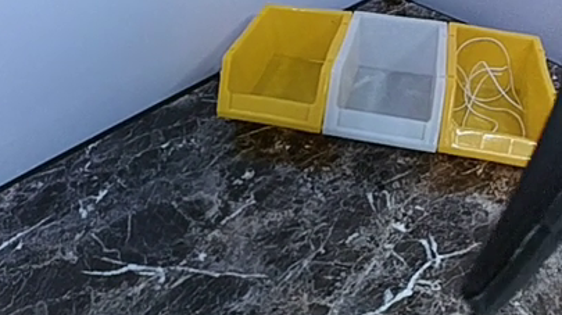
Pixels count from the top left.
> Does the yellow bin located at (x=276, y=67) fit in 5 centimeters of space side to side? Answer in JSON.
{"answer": false}
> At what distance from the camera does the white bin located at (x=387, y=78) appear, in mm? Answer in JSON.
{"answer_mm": 583}
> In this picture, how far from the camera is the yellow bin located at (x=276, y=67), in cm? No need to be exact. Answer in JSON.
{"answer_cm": 63}
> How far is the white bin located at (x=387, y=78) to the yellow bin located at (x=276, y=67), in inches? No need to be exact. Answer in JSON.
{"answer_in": 6}
